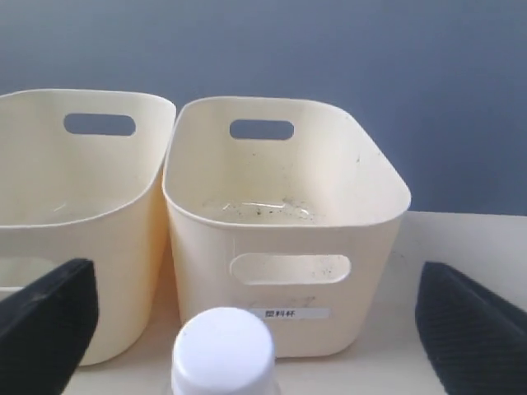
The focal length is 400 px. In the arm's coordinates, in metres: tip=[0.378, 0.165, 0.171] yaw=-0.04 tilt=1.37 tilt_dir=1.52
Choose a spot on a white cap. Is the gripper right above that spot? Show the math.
White cap: pixel (223, 350)
Spot straight below the gripper: (252, 379)
Offset right in the picture: about -0.011 m
Offset up in the picture: about 0.012 m
Picture right, in the arm's axes = (cos(yaw), sin(yaw)) = (cos(-0.04), sin(-0.04)) = (0.999, -0.040)
Picture up, in the arm's axes = (-sin(yaw), cos(yaw)) = (0.040, 0.999)
Move = offset right * picture right + offset up * picture up = -0.011 * (0.999, -0.040) + 0.012 * (0.040, 0.999) = (-0.011, 0.012) m
Goal = tip + move = (0.378, 0.165) + (-0.011, 0.012) = (0.367, 0.177) m
Distance to move = sqrt((-0.011)^2 + 0.012^2) = 0.016 m
Lined up (within 0.02 m)? 0.016 < 0.02, so yes
